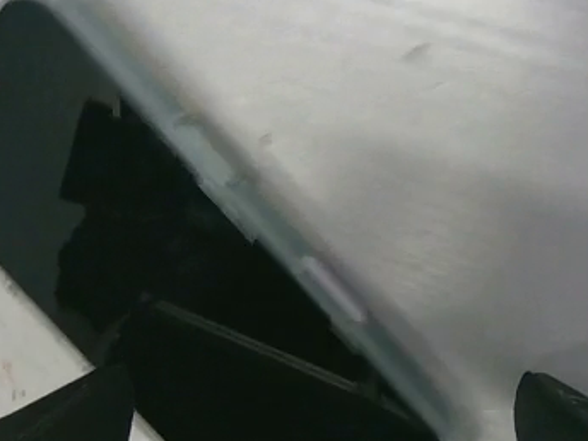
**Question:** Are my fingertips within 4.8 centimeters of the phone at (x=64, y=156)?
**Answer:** no

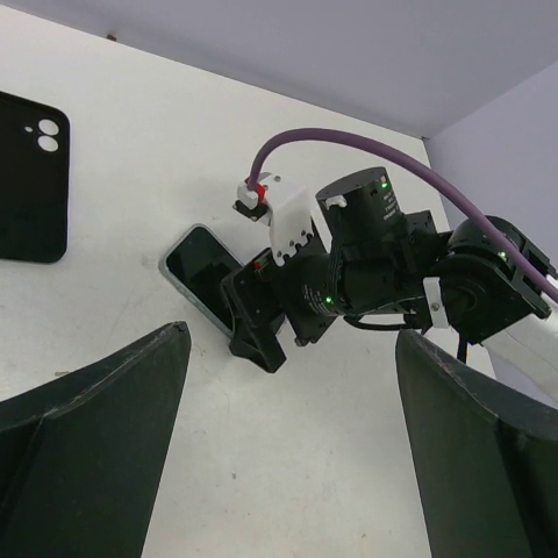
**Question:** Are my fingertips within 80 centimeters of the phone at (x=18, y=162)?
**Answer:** yes

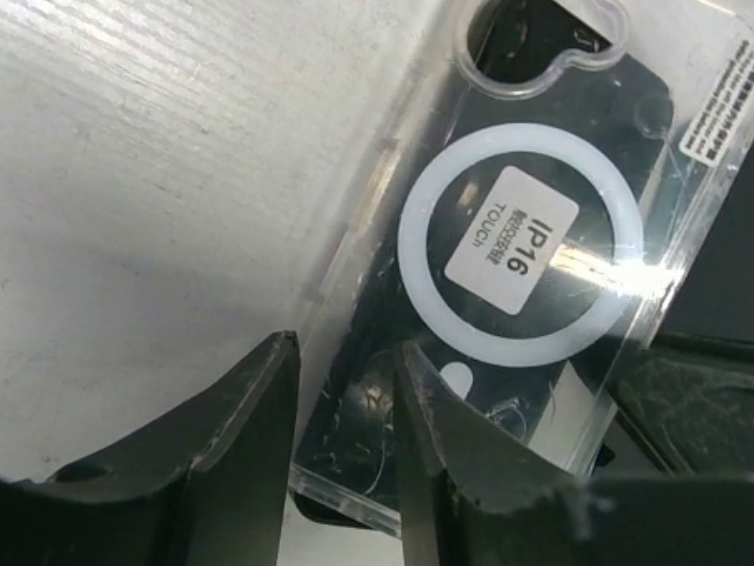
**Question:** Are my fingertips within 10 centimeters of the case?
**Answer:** yes

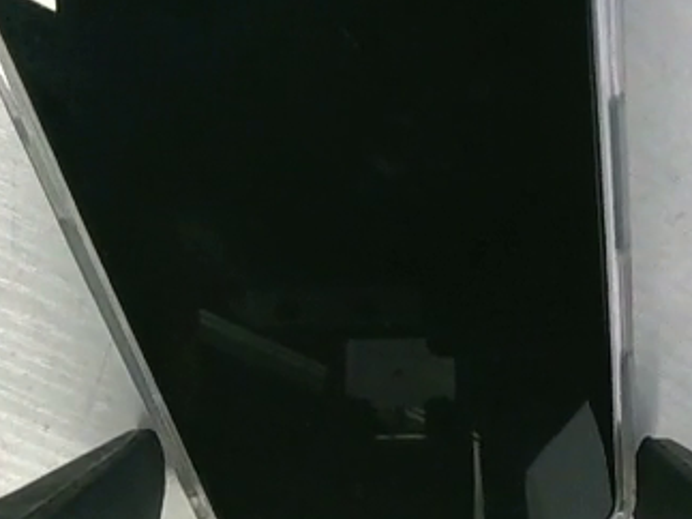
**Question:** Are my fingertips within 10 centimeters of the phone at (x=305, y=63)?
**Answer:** yes

